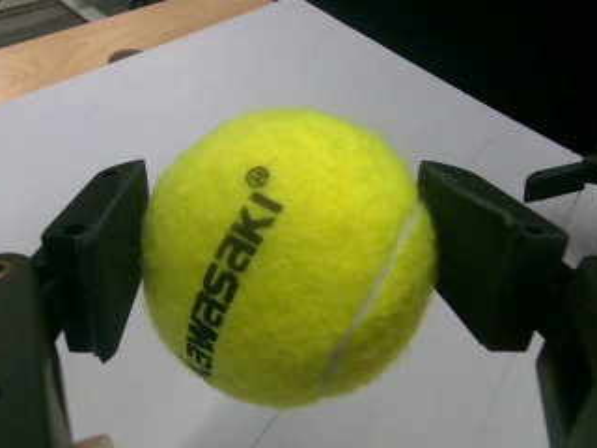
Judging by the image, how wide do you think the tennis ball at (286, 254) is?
approx. 5.5 cm

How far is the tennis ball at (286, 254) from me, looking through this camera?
approx. 6.1 cm

